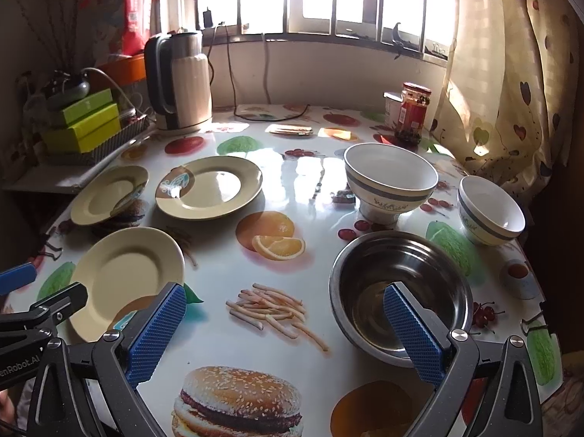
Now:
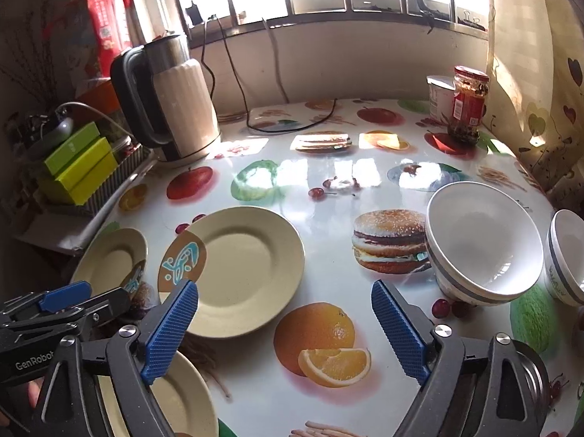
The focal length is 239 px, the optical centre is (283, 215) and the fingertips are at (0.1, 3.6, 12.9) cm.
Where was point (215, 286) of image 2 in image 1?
[198, 197]
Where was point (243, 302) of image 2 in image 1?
[217, 205]
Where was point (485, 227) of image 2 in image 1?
[394, 168]
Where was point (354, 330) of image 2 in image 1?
[294, 227]
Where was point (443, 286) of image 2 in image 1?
[363, 209]
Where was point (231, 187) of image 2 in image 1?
[217, 149]
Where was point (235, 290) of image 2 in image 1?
[211, 199]
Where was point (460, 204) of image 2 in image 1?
[374, 154]
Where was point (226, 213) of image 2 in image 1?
[212, 159]
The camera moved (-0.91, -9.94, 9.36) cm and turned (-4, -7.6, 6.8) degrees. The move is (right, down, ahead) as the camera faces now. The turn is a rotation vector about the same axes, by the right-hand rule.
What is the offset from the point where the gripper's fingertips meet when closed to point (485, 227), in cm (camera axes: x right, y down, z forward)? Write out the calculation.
Match in image 1: (394, 168)
Lens distortion: too large to triangulate
Estimated depth ≈ 15.1 cm
Right of the camera ≈ 17.5 cm
Down from the camera ≈ 1.1 cm
From the fingertips = (right, down, depth) - fingertips = (17.5, 1.1, 15.1) - (0.1, 3.6, 12.9) = (17.4, -2.5, 2.2) cm
Would closing now pinch that exact spot? no
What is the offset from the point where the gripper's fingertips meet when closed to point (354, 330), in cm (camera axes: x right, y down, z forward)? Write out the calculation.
Match in image 1: (294, 227)
Lens distortion: too large to triangulate
Estimated depth ≈ 16.8 cm
Right of the camera ≈ 5.6 cm
Down from the camera ≈ 9.2 cm
From the fingertips = (right, down, depth) - fingertips = (5.6, 9.2, 16.8) - (0.1, 3.6, 12.9) = (5.5, 5.6, 3.9) cm
Would closing now pinch that exact spot? no
